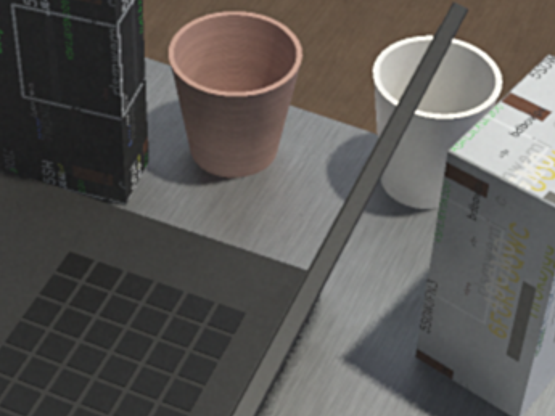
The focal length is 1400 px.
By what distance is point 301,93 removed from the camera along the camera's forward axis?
7.004 ft

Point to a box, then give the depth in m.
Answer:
(533,230), 0.661 m

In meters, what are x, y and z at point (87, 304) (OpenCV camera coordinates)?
(-0.106, 0.054, 0.778)

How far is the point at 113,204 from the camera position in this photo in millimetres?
851

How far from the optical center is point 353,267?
2.699ft

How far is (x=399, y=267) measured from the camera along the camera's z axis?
0.824 metres

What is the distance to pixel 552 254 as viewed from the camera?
66.2 cm

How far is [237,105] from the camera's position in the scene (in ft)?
2.673

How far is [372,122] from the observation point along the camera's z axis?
2094 millimetres

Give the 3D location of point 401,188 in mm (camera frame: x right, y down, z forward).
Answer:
(75, -12, 851)

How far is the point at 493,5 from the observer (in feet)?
7.564
